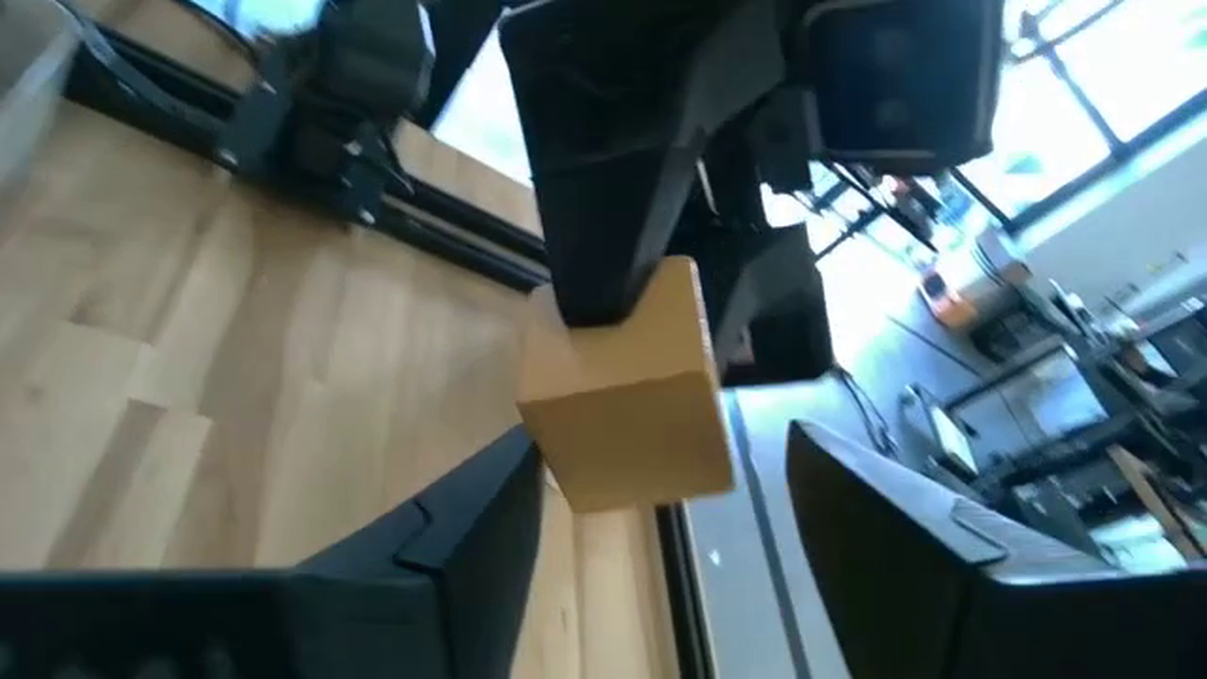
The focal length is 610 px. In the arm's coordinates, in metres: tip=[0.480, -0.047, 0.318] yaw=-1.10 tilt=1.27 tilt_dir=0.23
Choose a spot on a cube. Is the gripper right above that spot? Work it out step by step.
Cube: pixel (632, 393)
Going straight down, the gripper lands at: (674, 443)
Offset right in the image ≈ -0.016 m
Offset up in the image ≈ -0.003 m
Image right, in the arm's axes = (cos(yaw), sin(yaw)) = (cos(-1.10), sin(-1.10)) = (0.454, -0.891)
Image up, in the arm's axes = (-sin(yaw), cos(yaw)) = (0.891, 0.454)
Move = offset right × image right + offset up × image up = -0.016 × (0.454, -0.891) + (-0.003) × (0.891, 0.454) = (-0.010, 0.013) m
Target = tip + move = (0.480, -0.047) + (-0.010, 0.013) = (0.470, -0.034) m
Distance to move = √((-0.010)² + 0.013²) = 0.016 m
Lined up (within 0.02 m)? 0.016 < 0.02, so yes
